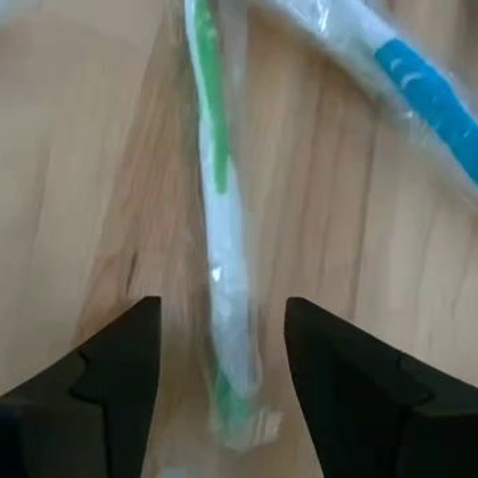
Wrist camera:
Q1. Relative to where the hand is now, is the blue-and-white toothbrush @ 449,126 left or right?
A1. right

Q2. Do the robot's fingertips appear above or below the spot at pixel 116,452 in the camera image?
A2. above

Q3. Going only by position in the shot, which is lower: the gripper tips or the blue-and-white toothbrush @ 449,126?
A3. the gripper tips

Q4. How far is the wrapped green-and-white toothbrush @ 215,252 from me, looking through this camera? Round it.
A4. 11 cm

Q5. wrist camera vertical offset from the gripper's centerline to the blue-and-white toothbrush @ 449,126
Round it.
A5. up: 4 cm

